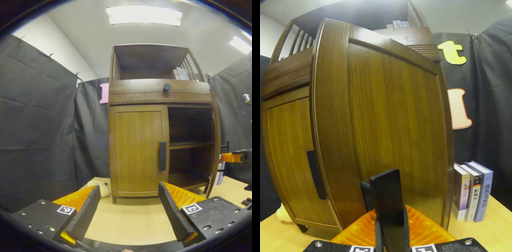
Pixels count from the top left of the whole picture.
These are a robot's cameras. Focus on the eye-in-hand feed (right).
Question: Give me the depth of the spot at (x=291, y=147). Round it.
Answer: 35 centimetres.

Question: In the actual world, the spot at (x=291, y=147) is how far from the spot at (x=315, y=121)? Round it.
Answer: 32 centimetres.

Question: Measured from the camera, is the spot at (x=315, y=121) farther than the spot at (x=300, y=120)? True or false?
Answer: False.

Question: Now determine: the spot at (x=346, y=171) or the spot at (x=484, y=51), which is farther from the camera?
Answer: The spot at (x=484, y=51).

